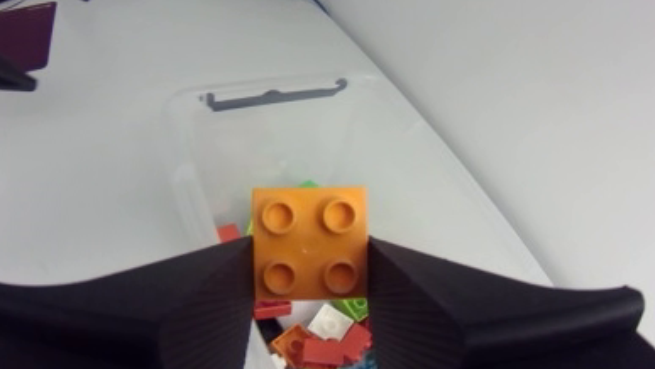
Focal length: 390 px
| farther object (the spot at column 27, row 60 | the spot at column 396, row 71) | The spot at column 396, row 71 |
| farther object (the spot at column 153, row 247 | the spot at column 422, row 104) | The spot at column 422, row 104 |
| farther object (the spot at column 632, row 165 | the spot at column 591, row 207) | The spot at column 591, row 207 |
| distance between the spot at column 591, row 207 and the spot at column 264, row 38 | 587mm |
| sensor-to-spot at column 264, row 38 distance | 647mm |
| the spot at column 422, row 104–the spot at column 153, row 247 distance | 470mm |
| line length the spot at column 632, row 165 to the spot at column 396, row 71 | 428mm |
